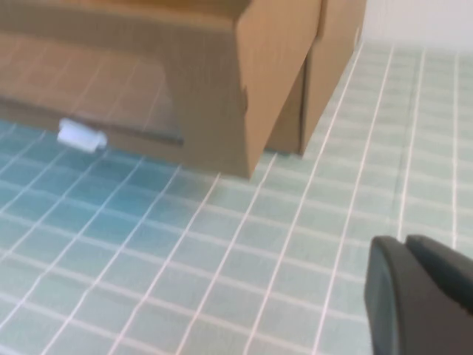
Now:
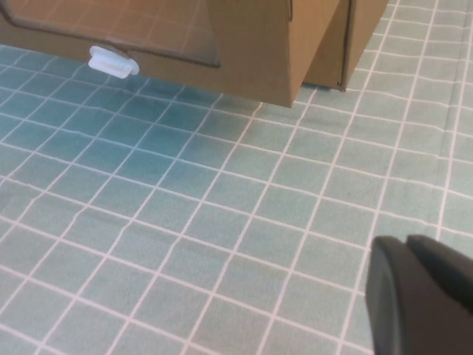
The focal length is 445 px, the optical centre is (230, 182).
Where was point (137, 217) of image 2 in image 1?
[101, 280]
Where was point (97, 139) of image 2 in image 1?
[63, 200]
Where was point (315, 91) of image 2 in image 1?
[275, 156]
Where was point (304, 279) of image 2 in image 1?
[266, 342]
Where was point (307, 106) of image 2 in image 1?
[268, 170]
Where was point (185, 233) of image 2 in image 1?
[149, 295]
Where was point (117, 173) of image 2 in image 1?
[81, 235]
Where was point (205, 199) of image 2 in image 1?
[170, 261]
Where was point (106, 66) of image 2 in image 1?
[74, 138]
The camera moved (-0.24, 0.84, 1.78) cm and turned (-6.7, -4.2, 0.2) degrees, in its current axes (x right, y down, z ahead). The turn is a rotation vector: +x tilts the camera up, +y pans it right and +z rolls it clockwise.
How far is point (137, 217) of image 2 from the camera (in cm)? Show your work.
In image 1: (101, 280)
Lens distortion: small
Without the rotation = (101, 280) rotated by (6.7, 4.2, -0.2) degrees = (138, 226)
Parallax in y = 226 - 217 = 9 px, too small to triangulate
Estimated depth ≈ 39.7 cm
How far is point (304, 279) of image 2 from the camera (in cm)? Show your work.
In image 1: (266, 342)
Lens distortion: small
Without the rotation = (266, 342) rotated by (6.7, 4.2, -0.2) degrees = (298, 286)
Parallax in y = 286 - 279 = 7 px, too small to triangulate
Estimated depth ≈ 34.0 cm
